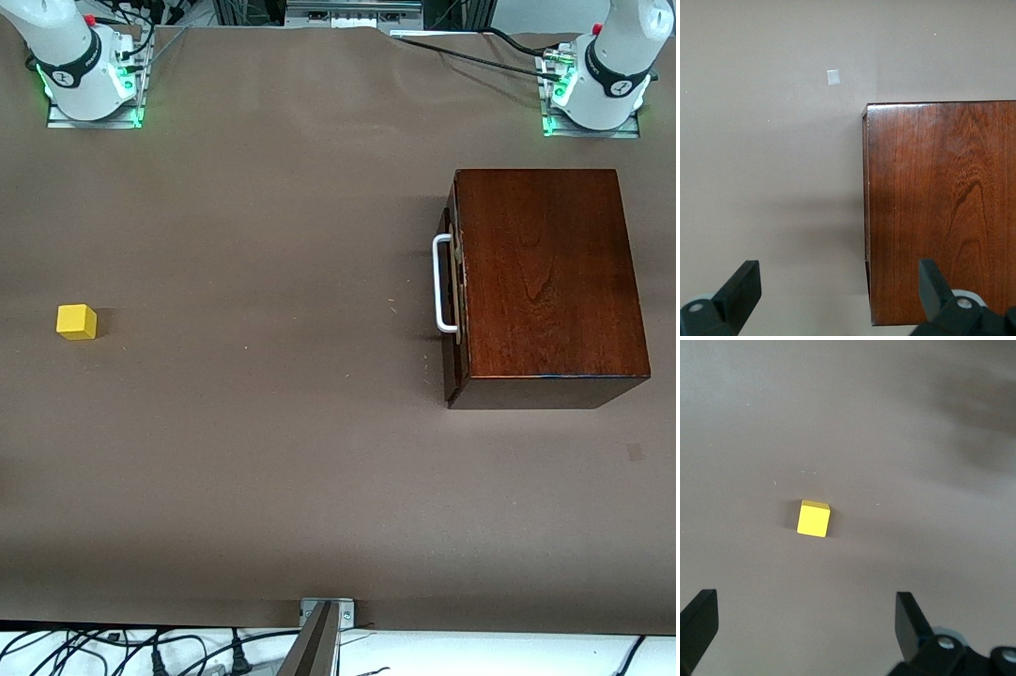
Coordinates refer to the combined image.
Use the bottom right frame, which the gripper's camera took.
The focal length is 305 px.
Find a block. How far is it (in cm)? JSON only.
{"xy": [813, 518], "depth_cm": 51.9}
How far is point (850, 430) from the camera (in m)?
0.544
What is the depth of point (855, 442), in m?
0.548
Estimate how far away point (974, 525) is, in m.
0.588
